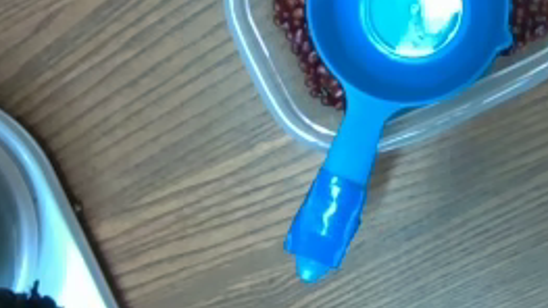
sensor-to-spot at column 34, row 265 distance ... 40cm.
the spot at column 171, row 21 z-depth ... 38cm.
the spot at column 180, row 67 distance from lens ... 39cm.
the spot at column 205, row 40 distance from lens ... 38cm.
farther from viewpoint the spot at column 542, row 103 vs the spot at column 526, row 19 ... The spot at column 542, row 103.
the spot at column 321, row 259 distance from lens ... 31cm.
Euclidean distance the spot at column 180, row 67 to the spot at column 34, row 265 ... 13cm.
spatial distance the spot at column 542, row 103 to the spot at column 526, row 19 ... 8cm.
